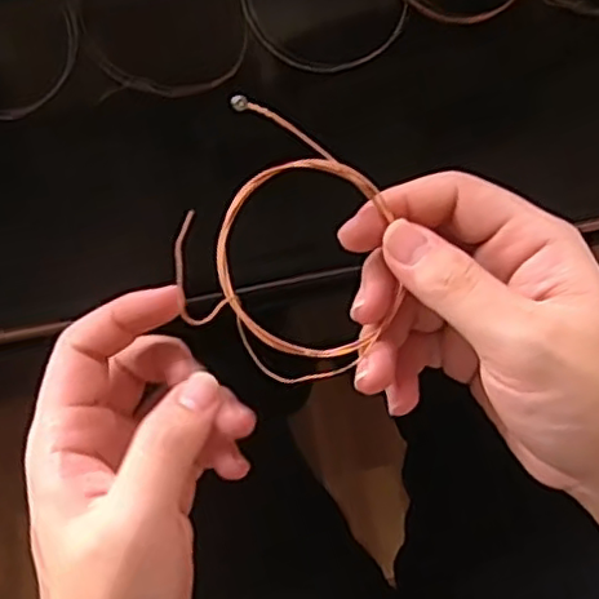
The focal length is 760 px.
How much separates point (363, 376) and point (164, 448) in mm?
69

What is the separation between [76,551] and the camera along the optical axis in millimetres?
241

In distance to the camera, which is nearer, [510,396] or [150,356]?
[510,396]

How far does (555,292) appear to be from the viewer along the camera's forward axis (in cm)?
23.6

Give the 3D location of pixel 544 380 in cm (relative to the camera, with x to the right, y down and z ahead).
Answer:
(7.4, 2.4, 22.4)

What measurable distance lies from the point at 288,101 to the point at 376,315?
0.715 metres

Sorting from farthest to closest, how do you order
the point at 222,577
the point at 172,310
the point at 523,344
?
the point at 222,577, the point at 172,310, the point at 523,344

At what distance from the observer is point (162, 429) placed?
246mm

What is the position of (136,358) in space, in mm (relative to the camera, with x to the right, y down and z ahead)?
(-62, 23, 296)

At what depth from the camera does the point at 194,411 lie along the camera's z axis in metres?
0.253

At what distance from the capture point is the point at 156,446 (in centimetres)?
24.2

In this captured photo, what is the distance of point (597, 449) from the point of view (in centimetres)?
22.7

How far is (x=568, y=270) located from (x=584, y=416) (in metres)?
0.047

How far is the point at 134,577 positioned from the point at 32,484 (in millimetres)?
52

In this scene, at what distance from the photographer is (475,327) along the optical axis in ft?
0.758

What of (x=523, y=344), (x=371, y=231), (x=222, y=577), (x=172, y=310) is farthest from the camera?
(x=222, y=577)

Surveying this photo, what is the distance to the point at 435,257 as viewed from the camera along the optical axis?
9.47 inches

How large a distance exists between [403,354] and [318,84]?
713mm

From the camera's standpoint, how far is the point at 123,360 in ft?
0.976

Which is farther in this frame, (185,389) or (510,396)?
(185,389)

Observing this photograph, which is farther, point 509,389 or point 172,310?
point 172,310

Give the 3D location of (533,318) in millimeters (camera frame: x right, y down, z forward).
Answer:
(71, 6, 227)
